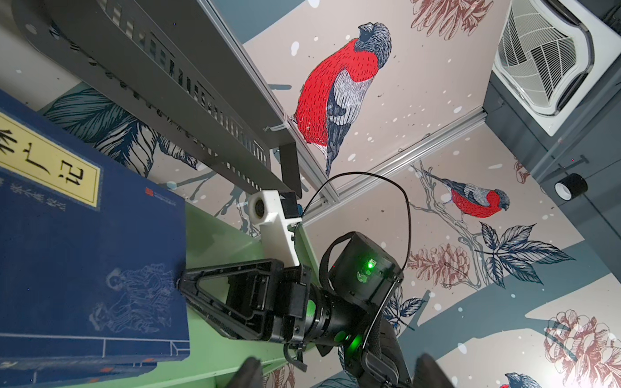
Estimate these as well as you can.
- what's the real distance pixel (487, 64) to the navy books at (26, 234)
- A straight line from pixel (487, 64) to the navy books at (26, 234) would be 89.1 cm long.
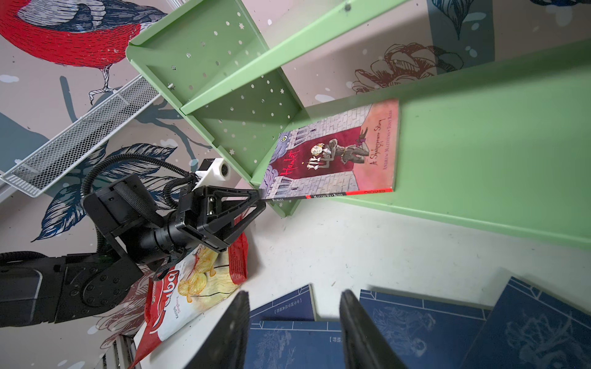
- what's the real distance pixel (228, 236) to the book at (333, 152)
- A straight line from pixel (228, 236) to the book at (333, 152) would be 18.4 cm long.
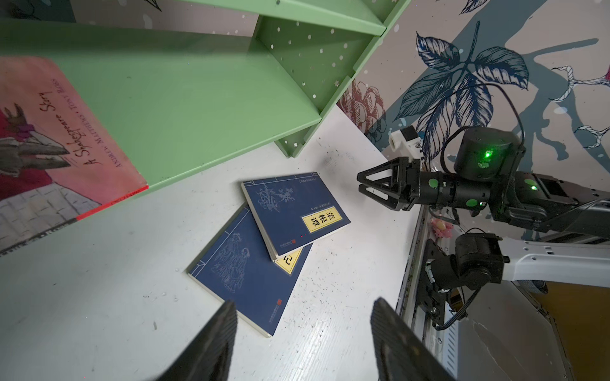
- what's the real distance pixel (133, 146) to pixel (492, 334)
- A straight line from pixel (133, 146) to pixel (492, 334) would be 78.7 cm long.
